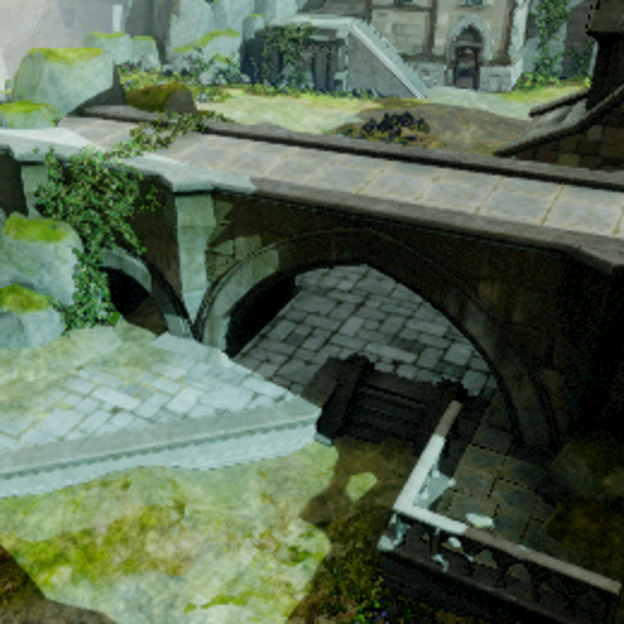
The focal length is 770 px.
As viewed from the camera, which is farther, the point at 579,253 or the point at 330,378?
the point at 330,378

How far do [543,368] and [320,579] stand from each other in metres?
6.20

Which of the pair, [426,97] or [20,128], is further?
[426,97]

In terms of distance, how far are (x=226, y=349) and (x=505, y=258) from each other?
7.67m

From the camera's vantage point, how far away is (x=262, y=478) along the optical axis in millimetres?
17988

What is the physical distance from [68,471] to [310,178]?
8.92 meters

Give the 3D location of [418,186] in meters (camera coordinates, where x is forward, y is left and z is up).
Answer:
(18.24, -2.29, 2.93)

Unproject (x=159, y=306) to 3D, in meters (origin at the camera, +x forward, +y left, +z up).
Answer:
(20.44, 4.21, 0.18)

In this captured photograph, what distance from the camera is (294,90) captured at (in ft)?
147

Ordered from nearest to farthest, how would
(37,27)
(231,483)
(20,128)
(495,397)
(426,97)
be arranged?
1. (231,483)
2. (495,397)
3. (20,128)
4. (426,97)
5. (37,27)

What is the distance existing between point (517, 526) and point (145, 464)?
312 inches

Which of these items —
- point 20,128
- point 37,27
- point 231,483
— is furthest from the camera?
point 37,27

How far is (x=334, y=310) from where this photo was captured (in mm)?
22735

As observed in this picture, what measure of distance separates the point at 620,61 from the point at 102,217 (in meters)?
14.2

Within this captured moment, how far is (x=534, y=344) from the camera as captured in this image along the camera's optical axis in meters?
16.6

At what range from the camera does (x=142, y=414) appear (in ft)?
59.7

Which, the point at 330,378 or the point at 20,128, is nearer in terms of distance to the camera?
the point at 330,378

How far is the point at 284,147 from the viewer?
2056 cm

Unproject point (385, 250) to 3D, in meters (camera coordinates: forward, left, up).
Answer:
(16.81, -1.42, 1.33)

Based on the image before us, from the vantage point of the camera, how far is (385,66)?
45.8 meters

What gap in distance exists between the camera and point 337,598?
50.5 feet

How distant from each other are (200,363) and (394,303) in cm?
630

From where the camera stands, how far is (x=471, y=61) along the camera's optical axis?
48.4 metres
